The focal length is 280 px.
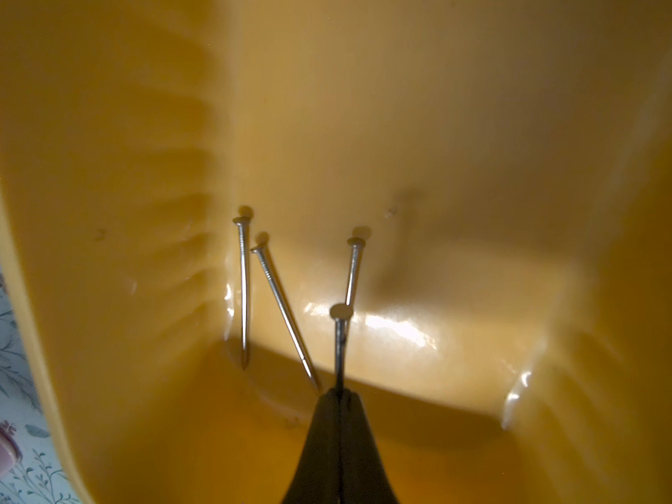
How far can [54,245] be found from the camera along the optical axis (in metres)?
0.071

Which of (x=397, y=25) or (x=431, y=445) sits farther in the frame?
(x=431, y=445)

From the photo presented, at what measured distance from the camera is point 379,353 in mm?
123

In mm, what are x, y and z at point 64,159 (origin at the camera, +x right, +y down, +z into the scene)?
(-64, -20, 68)

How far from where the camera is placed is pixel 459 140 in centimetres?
8.9

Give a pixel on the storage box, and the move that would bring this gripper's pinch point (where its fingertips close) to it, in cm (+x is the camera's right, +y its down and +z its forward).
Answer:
(475, 131), offset (4.1, -8.4, -0.9)

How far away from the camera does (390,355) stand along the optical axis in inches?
4.81

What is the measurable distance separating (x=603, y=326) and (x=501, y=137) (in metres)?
0.064

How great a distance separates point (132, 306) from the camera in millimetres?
96

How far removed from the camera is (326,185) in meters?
0.105

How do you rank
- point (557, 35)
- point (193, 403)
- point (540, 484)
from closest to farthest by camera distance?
point (557, 35) → point (540, 484) → point (193, 403)

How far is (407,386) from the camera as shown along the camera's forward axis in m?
0.125

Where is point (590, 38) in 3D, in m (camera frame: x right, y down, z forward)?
(0.069, -0.054, 0.073)

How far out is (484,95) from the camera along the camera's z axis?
84mm

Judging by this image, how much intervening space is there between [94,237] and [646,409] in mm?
153

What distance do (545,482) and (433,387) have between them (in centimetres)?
4.4

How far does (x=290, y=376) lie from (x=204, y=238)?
72 mm

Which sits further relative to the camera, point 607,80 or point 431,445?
point 431,445
